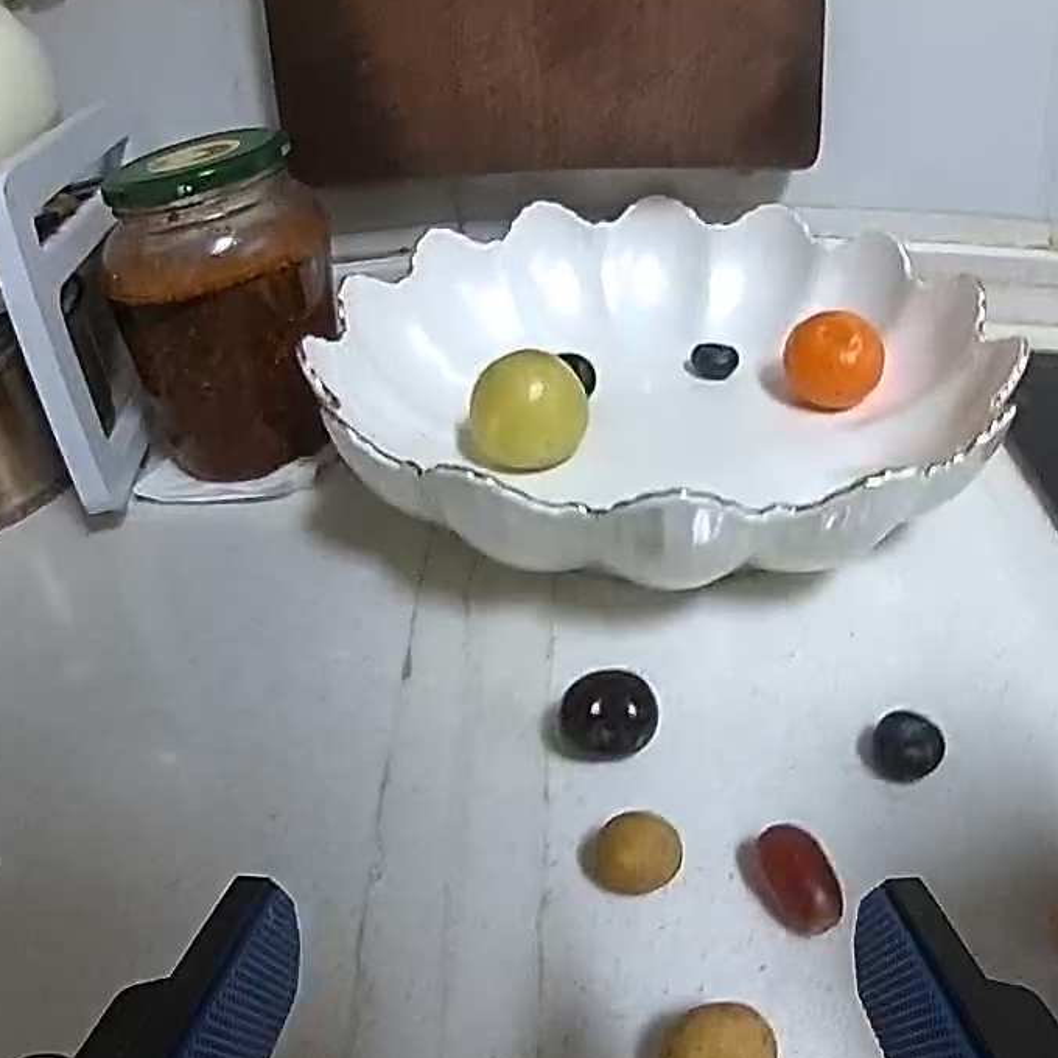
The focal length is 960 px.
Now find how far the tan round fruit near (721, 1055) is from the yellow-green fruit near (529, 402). About 9.9 in
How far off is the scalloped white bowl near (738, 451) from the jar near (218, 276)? About 8.7 in
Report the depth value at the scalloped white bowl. About 15.2 in
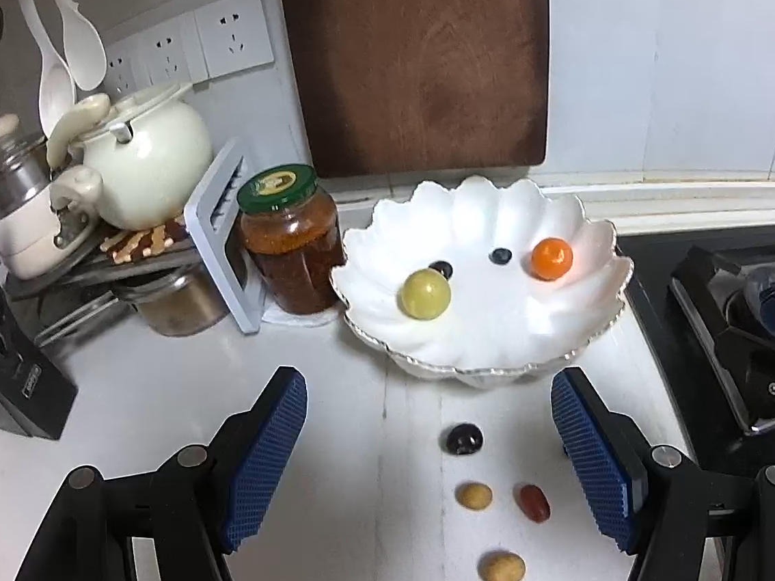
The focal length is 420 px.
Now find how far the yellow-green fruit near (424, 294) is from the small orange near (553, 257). About 5.4 in
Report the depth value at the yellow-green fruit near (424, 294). About 15.4 in
